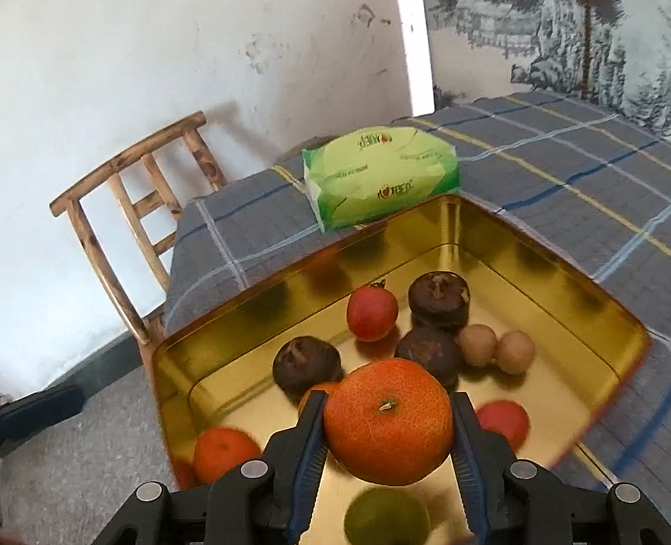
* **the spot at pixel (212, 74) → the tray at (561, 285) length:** 91.7 centimeters
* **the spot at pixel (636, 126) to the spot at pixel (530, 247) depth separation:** 22.8 centimeters
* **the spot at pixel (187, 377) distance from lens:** 22.0 centimeters
